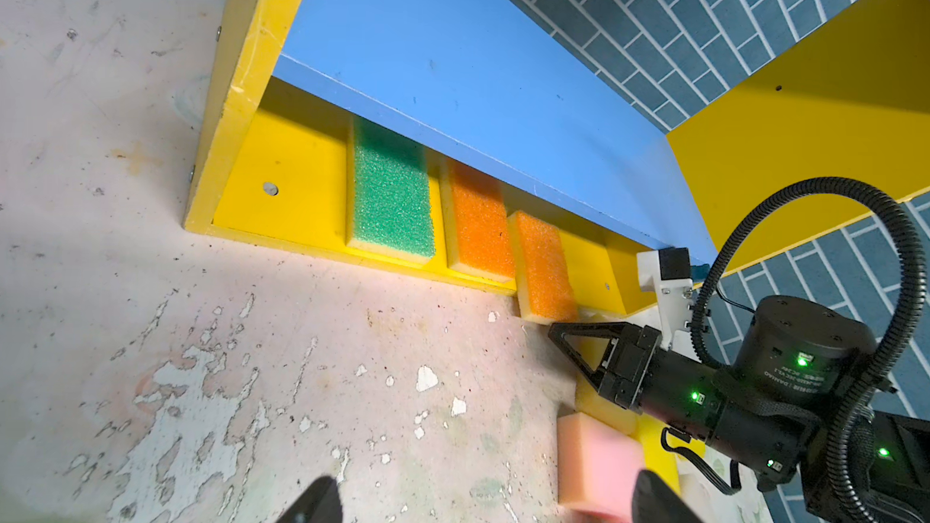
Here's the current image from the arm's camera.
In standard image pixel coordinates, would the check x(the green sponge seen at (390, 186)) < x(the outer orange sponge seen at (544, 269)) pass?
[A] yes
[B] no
[A] yes

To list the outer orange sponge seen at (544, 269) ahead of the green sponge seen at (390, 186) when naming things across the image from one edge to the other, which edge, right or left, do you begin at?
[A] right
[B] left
[A] right

